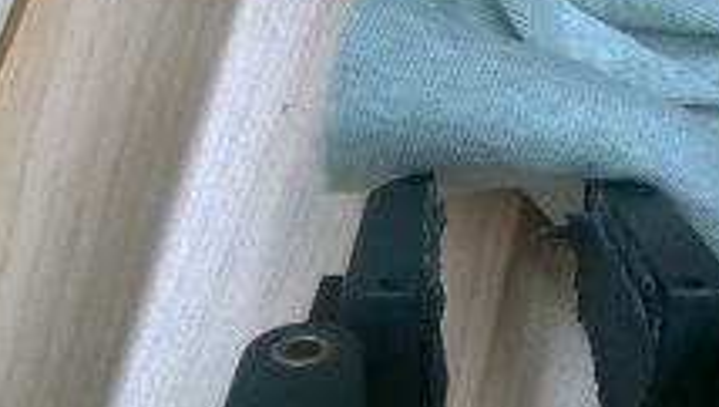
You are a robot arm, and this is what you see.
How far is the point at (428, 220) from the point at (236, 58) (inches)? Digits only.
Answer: 3.0
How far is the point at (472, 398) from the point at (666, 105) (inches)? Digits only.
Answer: 2.5
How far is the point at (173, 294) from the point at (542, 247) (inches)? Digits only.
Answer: 2.7
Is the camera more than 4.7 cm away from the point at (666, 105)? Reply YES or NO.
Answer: YES
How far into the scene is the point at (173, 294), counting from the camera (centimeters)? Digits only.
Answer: 14.0
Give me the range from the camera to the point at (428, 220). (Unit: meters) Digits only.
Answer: 0.090
